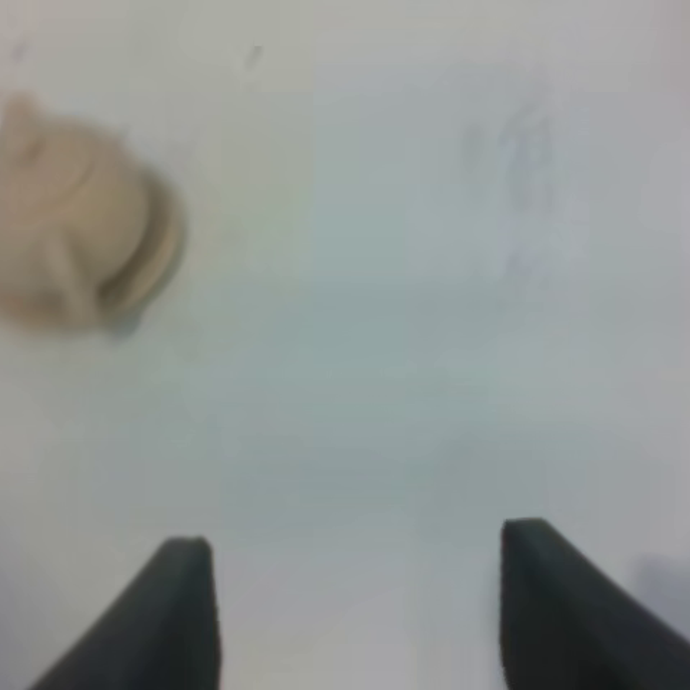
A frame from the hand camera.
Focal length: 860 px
1. In the end effector frame, what up/down move lines me up with the lid?
Up: 0.003 m.
2. Tell me the distance from the viewpoint to the lid.
0.398 m.
3. Should the hand be moved left or right to match up with the lid?
Left.
